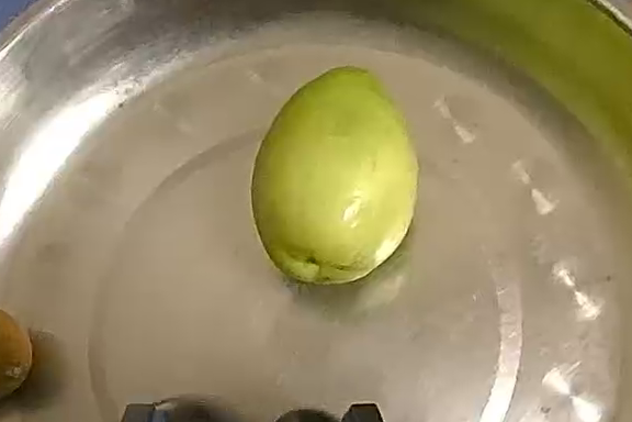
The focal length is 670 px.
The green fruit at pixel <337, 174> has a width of 38 millimeters.
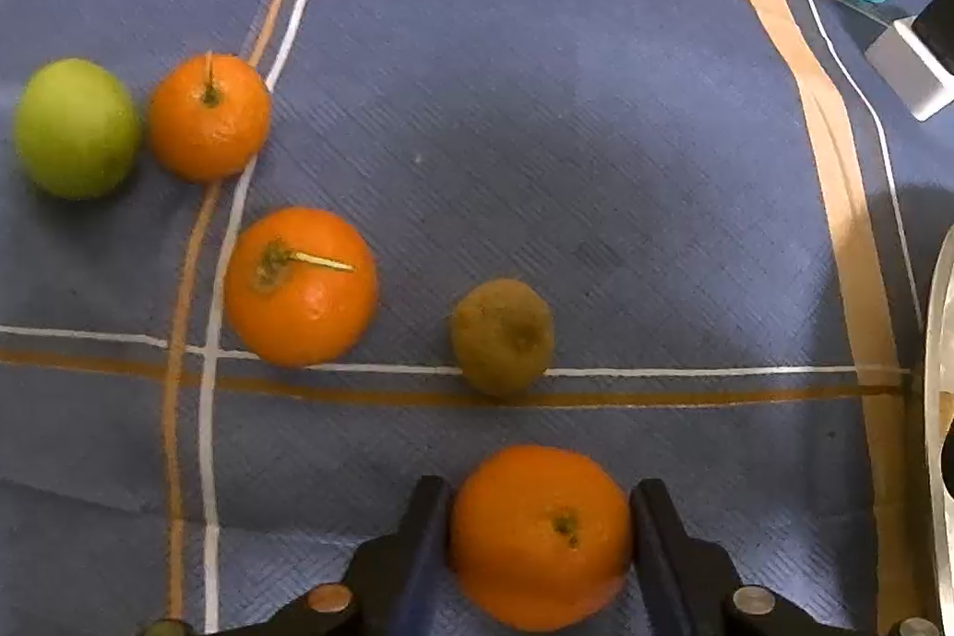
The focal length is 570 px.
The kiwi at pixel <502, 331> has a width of 25 millimeters.
